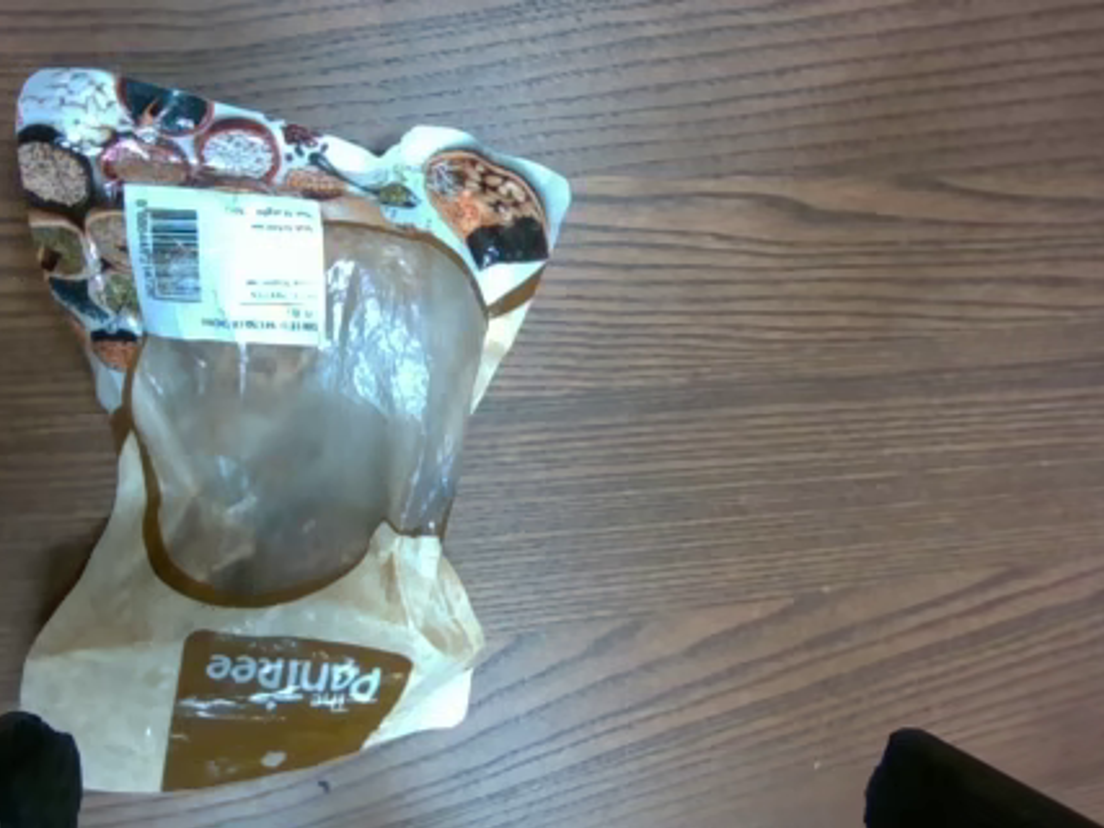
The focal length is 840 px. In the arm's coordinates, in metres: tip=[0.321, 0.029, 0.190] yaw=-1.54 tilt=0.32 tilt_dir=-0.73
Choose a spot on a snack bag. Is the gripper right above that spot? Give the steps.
Snack bag: pixel (293, 272)
Spot straight below the gripper: (344, 465)
Gap right in the image ≈ -0.013 m
Gap up in the image ≈ 0.053 m
Image right, in the arm's axes = (cos(yaw), sin(yaw)) = (cos(-1.54), sin(-1.54)) = (0.031, -1.000)
Image up, in the arm's axes = (-sin(yaw), cos(yaw)) = (1.000, 0.031)
Move = gap right × image right + gap up × image up = -0.013 × (0.031, -1.000) + 0.053 × (1.000, 0.031) = (0.053, 0.015) m
Goal = tip + move = (0.321, 0.029) + (0.053, 0.015) = (0.374, 0.044) m
Distance to move = √(0.053² + 0.015²) = 0.055 m
Lined up (within 0.02 m)? 0.055 ≥ 0.02, so no
